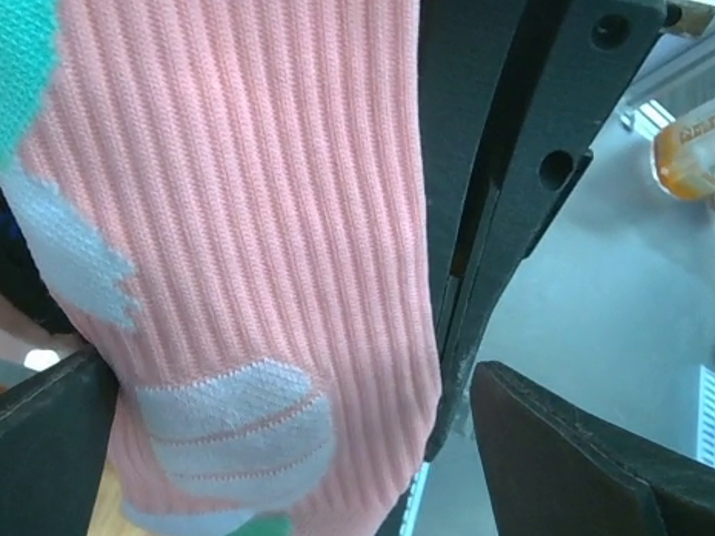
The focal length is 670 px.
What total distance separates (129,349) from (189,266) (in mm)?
23

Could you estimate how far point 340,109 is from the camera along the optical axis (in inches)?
4.48

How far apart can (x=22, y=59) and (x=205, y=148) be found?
0.100 feet

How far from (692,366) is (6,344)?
73.8 centimetres

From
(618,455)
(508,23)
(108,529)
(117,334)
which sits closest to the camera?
(618,455)

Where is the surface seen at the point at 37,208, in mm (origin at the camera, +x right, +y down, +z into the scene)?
(-54, -10, 108)

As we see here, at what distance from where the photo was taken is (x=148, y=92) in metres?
0.102

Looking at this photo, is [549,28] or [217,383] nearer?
[217,383]

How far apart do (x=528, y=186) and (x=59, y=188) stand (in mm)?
108

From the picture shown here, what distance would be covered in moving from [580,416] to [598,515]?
0.85 inches

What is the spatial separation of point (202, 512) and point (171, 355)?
0.046m

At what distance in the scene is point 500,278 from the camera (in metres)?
0.169

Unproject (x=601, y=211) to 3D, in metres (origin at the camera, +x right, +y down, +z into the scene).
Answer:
(0.283, -0.066, 0.808)

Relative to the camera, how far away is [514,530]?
12.1 cm

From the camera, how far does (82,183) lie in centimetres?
10.6

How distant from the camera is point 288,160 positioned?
115 millimetres

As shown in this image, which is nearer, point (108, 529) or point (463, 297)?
point (463, 297)

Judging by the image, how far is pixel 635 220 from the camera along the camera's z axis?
84.4 cm

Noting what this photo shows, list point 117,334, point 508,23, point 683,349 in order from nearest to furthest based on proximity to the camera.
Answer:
point 117,334 → point 508,23 → point 683,349

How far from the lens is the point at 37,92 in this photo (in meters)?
0.099

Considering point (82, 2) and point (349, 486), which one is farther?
point (349, 486)

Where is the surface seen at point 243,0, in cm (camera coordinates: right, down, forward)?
(-1.8, -4.2, 10.3)

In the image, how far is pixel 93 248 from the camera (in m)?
0.112
